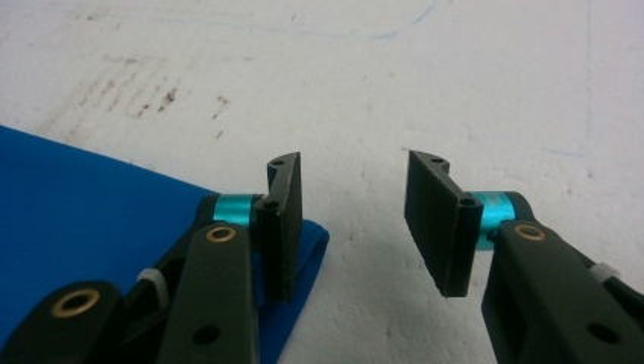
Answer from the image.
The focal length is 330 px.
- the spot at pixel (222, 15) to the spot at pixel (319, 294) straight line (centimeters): 18
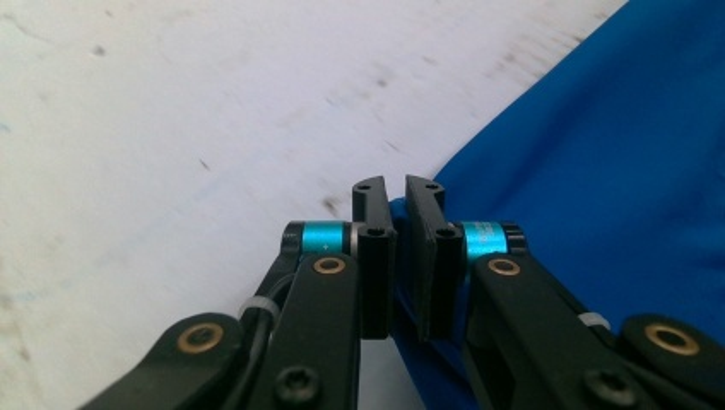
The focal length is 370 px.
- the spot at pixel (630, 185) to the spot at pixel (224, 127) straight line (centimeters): 18
